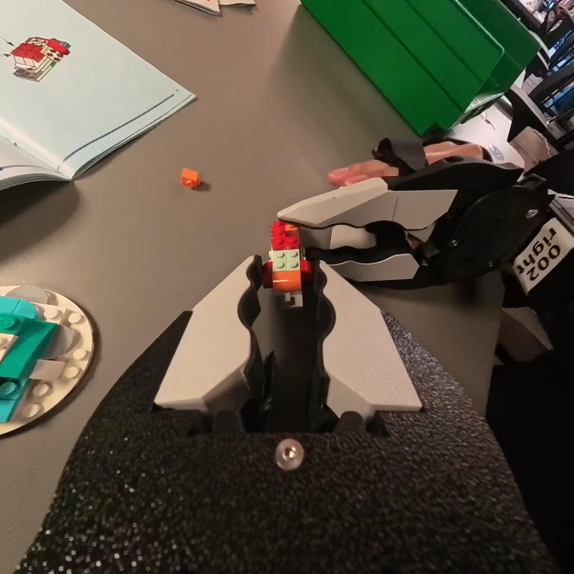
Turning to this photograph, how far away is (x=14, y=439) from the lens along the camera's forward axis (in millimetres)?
100

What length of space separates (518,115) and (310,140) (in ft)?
3.388

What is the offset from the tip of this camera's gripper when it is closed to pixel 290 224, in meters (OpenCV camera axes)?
(0.002, -0.025, 0.001)

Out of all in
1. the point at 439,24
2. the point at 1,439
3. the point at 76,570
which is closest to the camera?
the point at 76,570

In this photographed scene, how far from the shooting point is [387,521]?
0.041 metres

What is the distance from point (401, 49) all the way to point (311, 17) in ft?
0.500

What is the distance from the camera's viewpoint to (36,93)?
152 mm

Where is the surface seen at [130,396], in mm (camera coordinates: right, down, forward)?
(-41, 29, 64)

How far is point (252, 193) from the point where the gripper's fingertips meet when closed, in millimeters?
77

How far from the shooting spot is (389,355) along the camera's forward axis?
7.6 centimetres

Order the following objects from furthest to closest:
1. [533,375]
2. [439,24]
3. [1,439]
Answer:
[439,24] → [533,375] → [1,439]

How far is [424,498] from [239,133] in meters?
0.249

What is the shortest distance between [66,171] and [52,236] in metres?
0.043

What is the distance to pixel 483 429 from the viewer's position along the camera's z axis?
0.190 feet

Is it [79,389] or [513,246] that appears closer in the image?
[79,389]

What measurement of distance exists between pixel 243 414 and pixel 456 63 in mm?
400

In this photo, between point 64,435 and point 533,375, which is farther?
point 533,375

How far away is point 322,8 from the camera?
0.328m

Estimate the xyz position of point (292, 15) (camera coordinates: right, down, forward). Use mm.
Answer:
(7, -367, 325)

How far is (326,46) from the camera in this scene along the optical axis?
1.076ft

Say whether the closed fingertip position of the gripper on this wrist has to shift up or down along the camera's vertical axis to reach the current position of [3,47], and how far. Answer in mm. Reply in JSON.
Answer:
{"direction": "up", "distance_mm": 139}

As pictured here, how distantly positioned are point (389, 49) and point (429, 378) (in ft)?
1.328

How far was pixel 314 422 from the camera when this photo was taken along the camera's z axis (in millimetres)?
145

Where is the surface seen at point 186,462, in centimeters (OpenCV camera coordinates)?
(-2.0, 3.5, 4.8)

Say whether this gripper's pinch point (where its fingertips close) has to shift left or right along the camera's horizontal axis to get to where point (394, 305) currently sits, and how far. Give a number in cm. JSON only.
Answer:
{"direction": "right", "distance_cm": 9.1}

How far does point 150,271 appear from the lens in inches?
5.63
